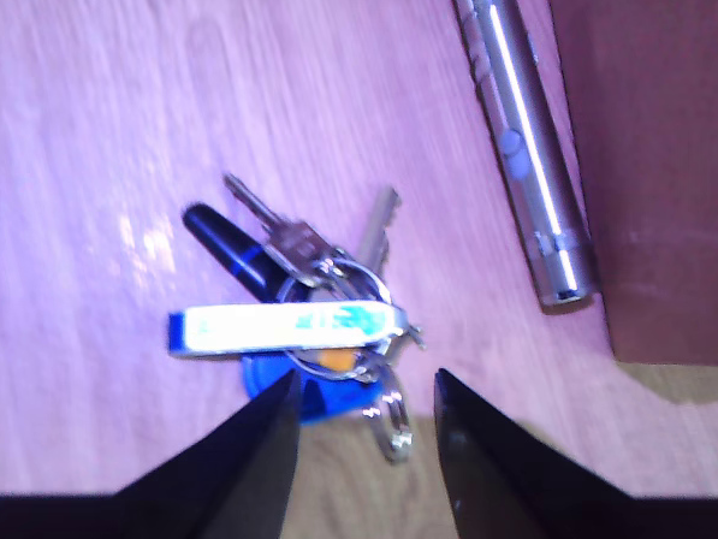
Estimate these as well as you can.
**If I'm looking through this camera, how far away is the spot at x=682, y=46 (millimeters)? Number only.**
121

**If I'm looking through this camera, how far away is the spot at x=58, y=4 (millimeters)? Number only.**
162

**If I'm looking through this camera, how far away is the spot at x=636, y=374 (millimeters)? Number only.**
171

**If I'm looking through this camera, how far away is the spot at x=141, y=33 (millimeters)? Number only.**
165

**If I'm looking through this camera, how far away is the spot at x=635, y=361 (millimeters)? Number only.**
158

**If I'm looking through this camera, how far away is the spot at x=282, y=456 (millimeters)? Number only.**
110

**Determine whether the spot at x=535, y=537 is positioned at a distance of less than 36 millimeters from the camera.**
no

